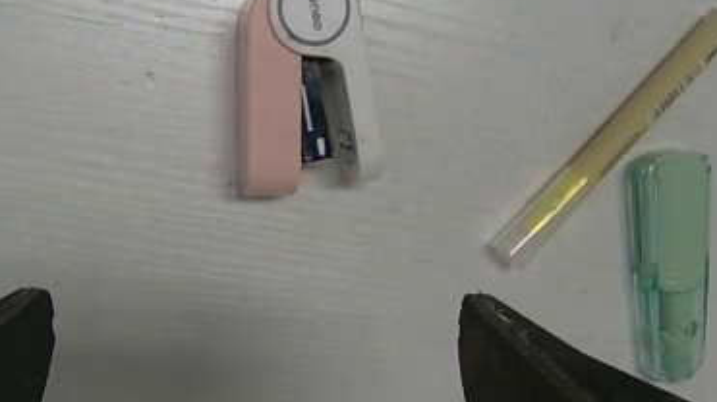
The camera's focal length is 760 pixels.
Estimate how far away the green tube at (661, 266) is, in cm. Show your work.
True span ≈ 2.6 cm
Edges: (630, 266), (708, 266)
Apparent span = 708 - 630 = 78 px
Distance from the camera = focal length * true span / apparent span = 760 * 2.6 / 78 = 25.3 cm
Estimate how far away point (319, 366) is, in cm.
25.6
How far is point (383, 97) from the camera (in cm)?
24.6
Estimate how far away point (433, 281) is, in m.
0.260
